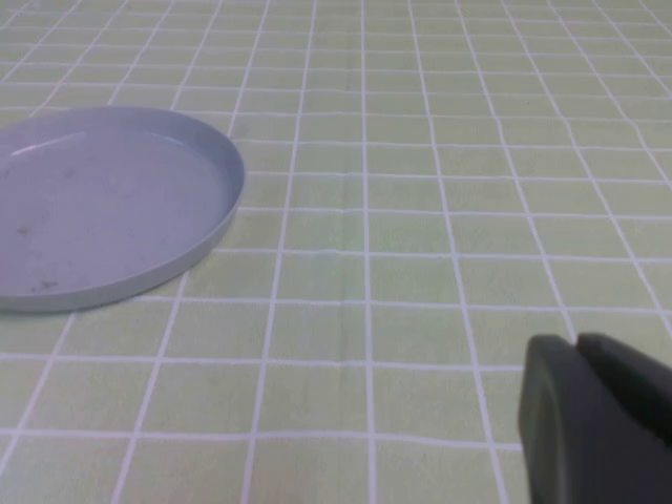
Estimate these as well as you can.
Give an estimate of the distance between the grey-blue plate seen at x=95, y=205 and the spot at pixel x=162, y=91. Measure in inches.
6.9 in
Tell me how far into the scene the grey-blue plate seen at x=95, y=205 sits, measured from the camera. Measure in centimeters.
42.2 cm
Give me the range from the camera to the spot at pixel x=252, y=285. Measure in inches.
14.3 in
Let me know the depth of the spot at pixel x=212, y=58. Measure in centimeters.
61.7 cm
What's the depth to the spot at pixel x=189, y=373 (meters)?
0.312 m
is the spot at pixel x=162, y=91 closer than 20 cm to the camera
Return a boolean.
false
